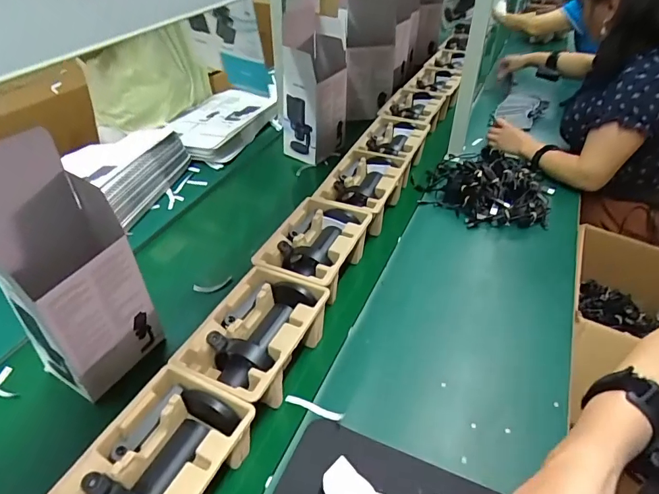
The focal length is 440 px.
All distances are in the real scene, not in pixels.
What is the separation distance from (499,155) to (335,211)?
1.544 feet

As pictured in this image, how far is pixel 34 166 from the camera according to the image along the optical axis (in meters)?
0.590

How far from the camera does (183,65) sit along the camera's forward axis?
1347 millimetres

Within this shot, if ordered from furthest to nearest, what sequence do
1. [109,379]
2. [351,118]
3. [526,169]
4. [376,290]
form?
[351,118]
[526,169]
[376,290]
[109,379]

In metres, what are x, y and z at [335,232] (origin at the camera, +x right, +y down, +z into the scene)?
(0.011, -0.028, 0.882)

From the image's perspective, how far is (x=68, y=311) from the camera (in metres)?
0.571

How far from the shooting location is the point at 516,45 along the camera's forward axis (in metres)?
2.539

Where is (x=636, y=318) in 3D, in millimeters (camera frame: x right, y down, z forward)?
(730, 170, 1076)

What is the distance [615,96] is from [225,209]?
1.105 metres

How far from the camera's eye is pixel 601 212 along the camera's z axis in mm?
1153

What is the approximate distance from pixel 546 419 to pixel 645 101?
76.2cm

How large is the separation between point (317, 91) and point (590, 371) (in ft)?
2.848

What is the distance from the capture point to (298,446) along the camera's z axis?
621 mm

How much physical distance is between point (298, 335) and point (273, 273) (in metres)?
0.146

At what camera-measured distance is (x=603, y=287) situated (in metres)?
1.150

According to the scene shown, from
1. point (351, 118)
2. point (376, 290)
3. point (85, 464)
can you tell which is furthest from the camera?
point (351, 118)

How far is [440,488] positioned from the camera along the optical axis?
0.575m

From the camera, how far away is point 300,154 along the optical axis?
1.263 m

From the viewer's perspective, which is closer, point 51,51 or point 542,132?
point 51,51

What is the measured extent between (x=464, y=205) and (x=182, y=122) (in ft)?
2.718

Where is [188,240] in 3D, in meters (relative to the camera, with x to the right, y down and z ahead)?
(-0.508, -0.023, 1.583)

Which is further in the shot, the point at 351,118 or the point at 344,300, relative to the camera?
the point at 351,118
